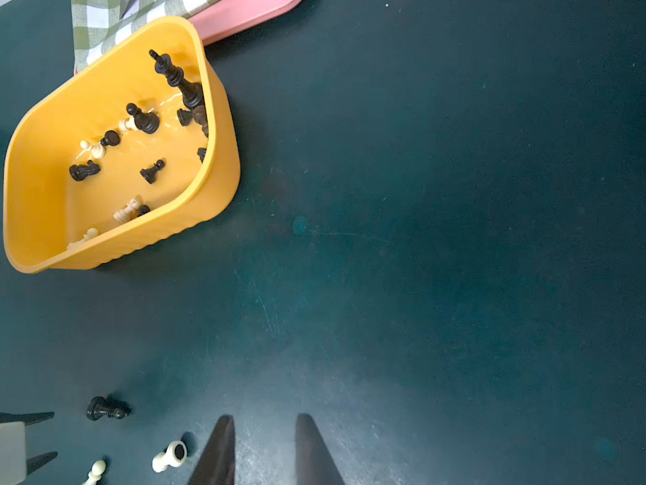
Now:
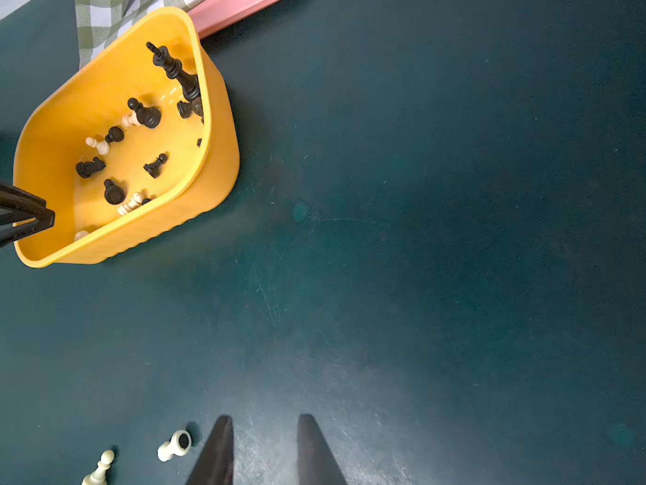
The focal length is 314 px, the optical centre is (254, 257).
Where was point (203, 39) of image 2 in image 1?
[206, 48]
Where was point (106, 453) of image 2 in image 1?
[98, 464]
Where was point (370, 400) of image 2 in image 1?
[368, 413]
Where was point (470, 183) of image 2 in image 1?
[466, 204]
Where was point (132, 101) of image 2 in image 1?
[130, 106]
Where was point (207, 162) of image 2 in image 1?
[210, 174]
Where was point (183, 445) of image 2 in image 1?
[179, 456]
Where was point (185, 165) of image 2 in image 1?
[185, 174]
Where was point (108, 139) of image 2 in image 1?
[103, 142]
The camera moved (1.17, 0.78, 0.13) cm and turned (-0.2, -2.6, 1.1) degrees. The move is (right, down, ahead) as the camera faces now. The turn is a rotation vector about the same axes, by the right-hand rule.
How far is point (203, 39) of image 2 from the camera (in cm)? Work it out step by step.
In image 1: (206, 48)
Lens distortion: small, but non-square pixels can throw off triangulation
Depth ≈ 34.0 cm
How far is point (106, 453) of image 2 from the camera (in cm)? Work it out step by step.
In image 1: (98, 464)
Lens distortion: small, but non-square pixels can throw off triangulation
Depth ≈ 29.8 cm
